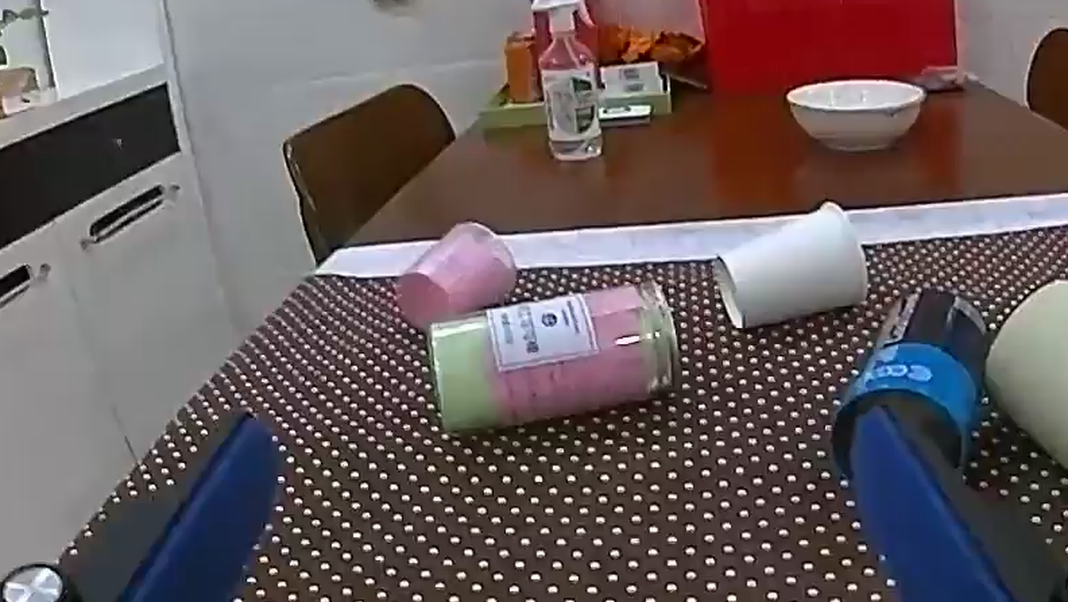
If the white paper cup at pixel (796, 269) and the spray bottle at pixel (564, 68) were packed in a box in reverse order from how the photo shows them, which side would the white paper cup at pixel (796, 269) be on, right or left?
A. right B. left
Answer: B
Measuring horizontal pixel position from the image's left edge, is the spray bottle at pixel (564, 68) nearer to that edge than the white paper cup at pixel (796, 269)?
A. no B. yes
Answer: B
